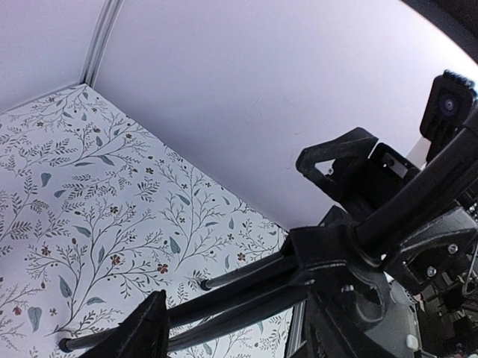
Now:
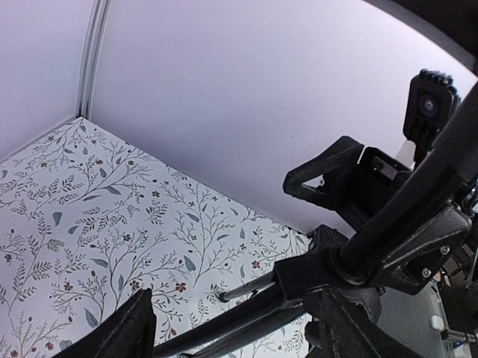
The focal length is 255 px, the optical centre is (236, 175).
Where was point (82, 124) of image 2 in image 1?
[85, 90]
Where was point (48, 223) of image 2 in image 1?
[35, 183]
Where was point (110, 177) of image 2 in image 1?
[105, 147]
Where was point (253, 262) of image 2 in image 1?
[239, 254]
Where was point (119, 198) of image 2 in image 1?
[112, 168]
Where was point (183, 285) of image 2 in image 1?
[165, 266]
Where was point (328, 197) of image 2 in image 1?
[335, 186]
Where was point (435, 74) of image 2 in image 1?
[457, 75]
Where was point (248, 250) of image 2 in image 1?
[235, 242]
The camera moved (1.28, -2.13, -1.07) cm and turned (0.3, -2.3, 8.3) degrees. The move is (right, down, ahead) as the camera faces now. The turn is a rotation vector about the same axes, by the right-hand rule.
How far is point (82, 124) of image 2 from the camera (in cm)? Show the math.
Same point in image 1: (85, 90)
Lens distortion: too large to triangulate
Depth by eye ≈ 57.2 cm
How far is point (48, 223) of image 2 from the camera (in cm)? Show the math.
Same point in image 1: (35, 183)
Lens distortion: too large to triangulate
Depth by eye ≈ 35.0 cm
